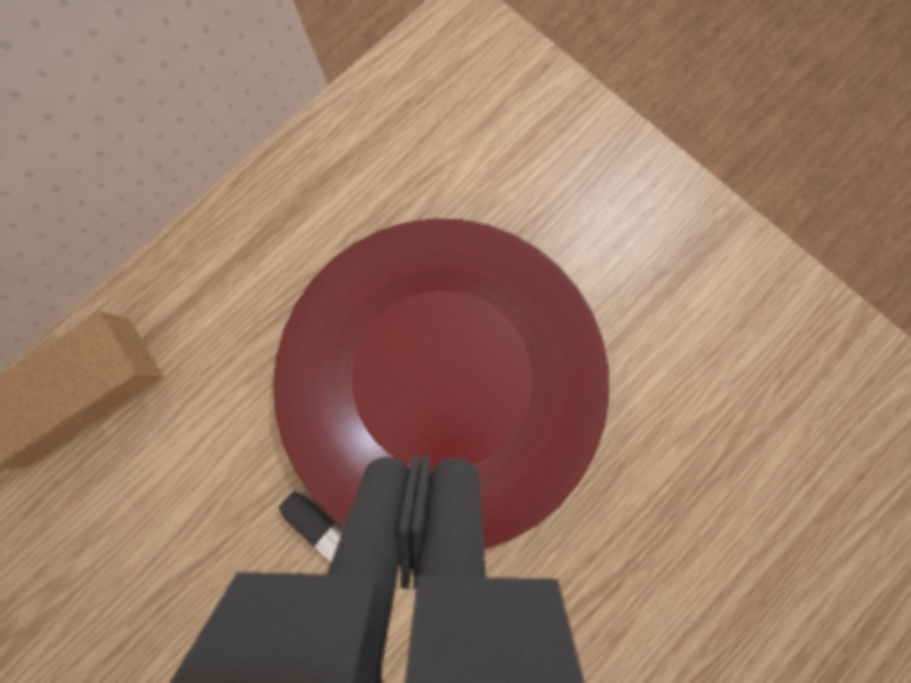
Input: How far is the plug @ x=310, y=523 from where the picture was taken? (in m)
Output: around 0.21 metres
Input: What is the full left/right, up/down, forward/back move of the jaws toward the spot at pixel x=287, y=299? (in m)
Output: left: 0.09 metres, up: 0.02 metres, forward: 0.14 metres
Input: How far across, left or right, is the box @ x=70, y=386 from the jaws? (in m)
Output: left: 0.19 metres
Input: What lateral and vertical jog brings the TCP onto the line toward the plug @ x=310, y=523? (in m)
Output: left: 0.07 metres, down: 0.08 metres
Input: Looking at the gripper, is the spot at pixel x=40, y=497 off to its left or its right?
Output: left
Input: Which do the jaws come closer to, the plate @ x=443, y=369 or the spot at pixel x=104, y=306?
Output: the plate @ x=443, y=369
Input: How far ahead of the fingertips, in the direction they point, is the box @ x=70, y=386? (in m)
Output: around 0.10 metres
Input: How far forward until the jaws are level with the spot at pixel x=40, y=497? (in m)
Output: around 0.09 metres
